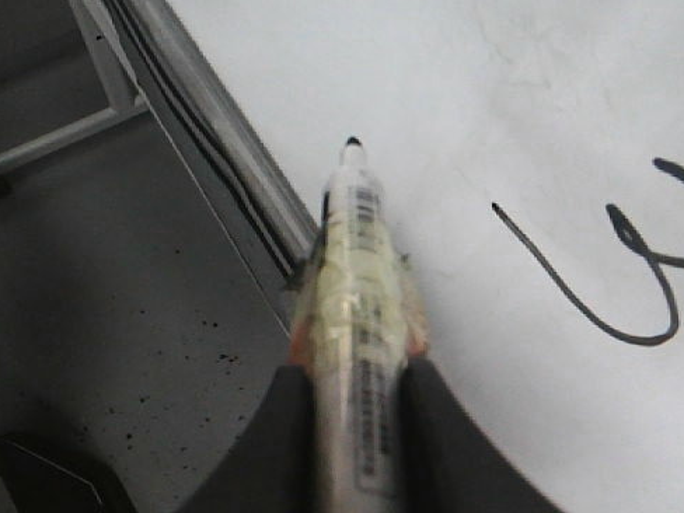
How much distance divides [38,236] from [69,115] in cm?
23.9

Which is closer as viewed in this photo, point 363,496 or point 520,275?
point 363,496

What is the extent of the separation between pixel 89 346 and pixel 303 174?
36.49 inches

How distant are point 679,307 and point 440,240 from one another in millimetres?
89

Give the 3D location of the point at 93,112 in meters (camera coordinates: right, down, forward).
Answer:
(-0.459, -0.266, 1.275)

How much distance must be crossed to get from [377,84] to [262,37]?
0.220ft

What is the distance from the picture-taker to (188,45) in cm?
34.0

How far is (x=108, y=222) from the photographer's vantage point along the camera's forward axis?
3.966ft

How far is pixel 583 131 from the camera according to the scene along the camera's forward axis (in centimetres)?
23.0

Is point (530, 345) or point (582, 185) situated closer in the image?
point (582, 185)

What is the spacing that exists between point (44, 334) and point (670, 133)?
1.102 meters

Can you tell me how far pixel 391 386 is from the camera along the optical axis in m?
0.107

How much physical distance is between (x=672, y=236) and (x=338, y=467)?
168 millimetres

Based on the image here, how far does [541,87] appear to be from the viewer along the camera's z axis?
236mm

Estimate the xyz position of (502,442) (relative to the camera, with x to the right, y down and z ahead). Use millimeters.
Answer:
(63, 72, 271)

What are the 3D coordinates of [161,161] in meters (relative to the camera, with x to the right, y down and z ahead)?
(-0.327, -0.172, 1.251)

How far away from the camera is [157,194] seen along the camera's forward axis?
1230mm

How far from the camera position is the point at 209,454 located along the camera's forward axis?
1080mm

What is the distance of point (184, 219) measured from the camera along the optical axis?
121.8cm

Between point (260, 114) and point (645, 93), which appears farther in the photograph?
point (260, 114)

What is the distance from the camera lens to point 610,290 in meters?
0.234

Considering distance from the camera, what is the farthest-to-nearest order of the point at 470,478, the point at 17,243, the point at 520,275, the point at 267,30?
1. the point at 17,243
2. the point at 267,30
3. the point at 520,275
4. the point at 470,478

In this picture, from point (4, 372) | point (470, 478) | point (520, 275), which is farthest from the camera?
point (4, 372)
